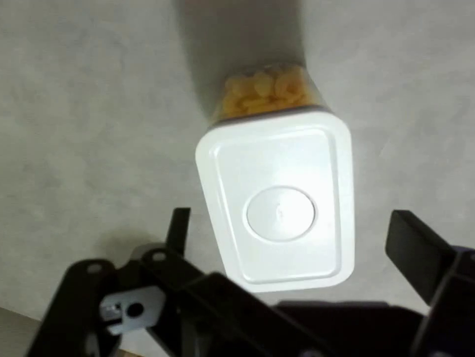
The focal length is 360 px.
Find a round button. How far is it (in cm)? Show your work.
Position in the image: (280, 211)
Edges: (247, 214), (314, 214)
Span in the image = 314 - 247 = 67 px
Real span ≈ 5.0 cm
Distance from the camera = focal length * real span / span in the image = 360 * 5.0 / 67 = 26.9 cm
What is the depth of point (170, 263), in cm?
11.2
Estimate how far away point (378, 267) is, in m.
0.508
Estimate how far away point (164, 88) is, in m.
0.393
